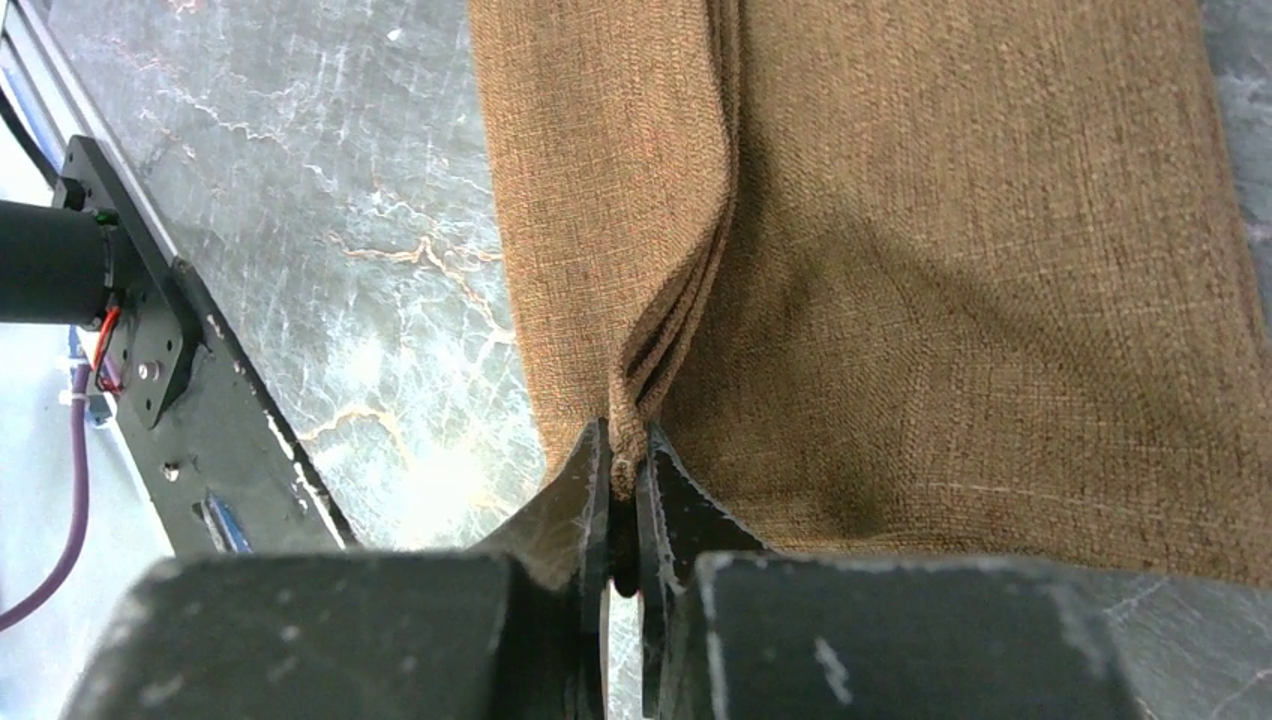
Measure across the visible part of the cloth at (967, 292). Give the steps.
Real size ≈ 13.9 cm
Edges: (512, 292), (1256, 292)
Apparent size = 1256 - 512 = 744 px
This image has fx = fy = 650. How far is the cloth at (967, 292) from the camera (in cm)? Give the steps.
Distance = focal length × real size / apparent size = 650 × 13.9 / 744 = 12.1 cm
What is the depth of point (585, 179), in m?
0.159
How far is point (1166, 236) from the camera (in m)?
0.095
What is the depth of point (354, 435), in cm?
25.2
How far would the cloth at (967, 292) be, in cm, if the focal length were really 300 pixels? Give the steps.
Distance = focal length × real size / apparent size = 300 × 13.9 / 744 = 5.6 cm
